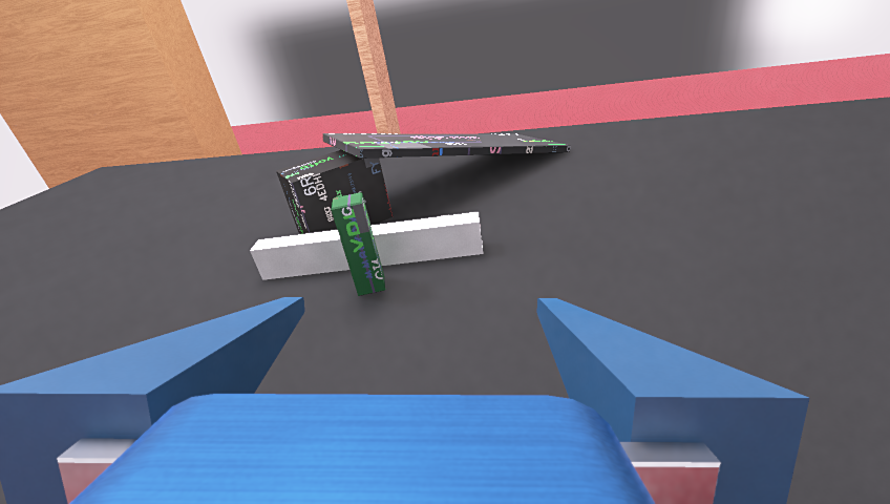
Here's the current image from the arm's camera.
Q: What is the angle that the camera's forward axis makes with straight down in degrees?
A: 60
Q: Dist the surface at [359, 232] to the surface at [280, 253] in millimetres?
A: 76
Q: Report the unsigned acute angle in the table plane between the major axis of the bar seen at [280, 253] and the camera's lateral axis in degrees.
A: 2
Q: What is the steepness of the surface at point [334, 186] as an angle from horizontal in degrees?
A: 90
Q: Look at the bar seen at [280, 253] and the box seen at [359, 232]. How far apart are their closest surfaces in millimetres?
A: 14
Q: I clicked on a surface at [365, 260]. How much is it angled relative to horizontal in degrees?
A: 90
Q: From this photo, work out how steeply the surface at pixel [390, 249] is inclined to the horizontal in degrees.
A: 90
